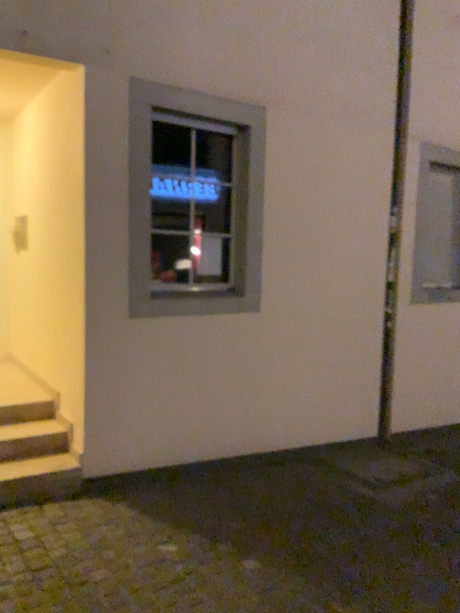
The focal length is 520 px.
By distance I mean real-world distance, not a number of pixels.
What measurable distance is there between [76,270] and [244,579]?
222 centimetres

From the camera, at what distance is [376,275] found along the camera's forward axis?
4.68m

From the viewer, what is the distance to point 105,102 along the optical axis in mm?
3172

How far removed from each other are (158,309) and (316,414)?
179 cm

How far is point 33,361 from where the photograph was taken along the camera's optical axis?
15.6 feet

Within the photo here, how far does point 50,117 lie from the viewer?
381cm

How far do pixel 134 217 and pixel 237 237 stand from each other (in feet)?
2.95

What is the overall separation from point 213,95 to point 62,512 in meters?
2.85

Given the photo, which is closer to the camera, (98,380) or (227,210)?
(98,380)

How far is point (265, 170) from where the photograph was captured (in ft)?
12.9

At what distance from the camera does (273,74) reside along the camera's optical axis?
3.87m

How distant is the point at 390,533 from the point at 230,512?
969 mm

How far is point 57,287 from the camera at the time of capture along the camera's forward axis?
12.5ft

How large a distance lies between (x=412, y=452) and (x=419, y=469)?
0.46 metres

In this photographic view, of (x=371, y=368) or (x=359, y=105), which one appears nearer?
(x=359, y=105)

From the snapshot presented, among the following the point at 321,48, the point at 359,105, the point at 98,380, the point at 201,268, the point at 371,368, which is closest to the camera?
the point at 98,380

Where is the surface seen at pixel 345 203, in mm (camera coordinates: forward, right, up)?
(4410, 988, 821)

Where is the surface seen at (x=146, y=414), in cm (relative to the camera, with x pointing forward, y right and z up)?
(352, -56, -78)

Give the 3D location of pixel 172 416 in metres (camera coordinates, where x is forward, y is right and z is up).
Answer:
(3.64, -0.40, -0.82)

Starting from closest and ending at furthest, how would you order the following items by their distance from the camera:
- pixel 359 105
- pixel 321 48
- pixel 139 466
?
pixel 139 466 → pixel 321 48 → pixel 359 105

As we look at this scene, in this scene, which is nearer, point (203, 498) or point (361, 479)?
point (203, 498)

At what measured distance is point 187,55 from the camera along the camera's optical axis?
137 inches

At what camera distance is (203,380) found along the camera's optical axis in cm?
376
